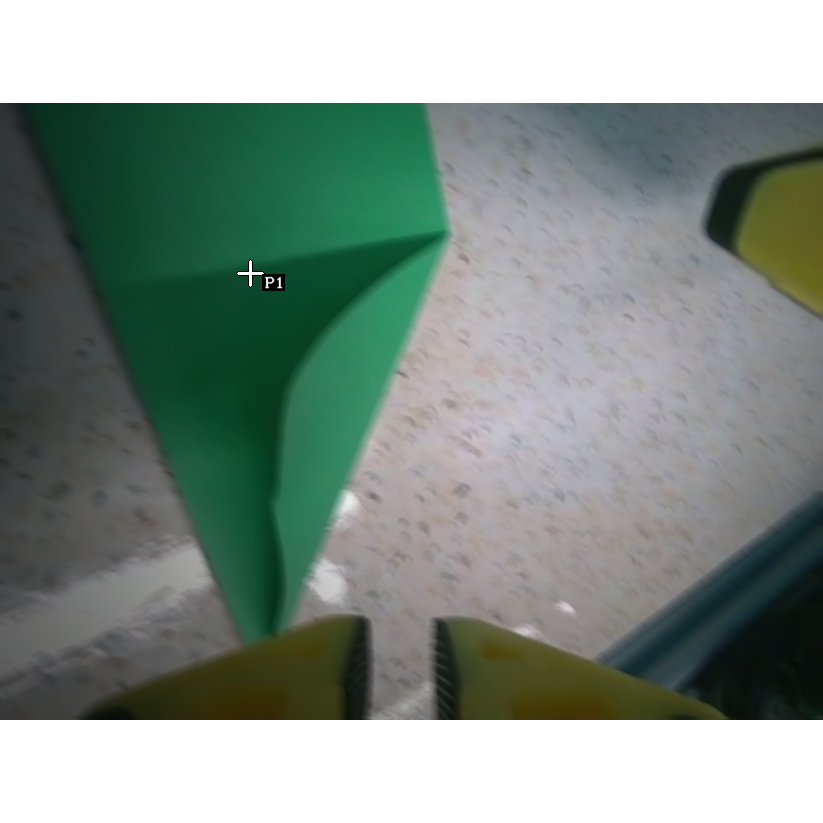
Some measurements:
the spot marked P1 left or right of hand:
Left.
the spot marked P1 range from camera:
150 mm.
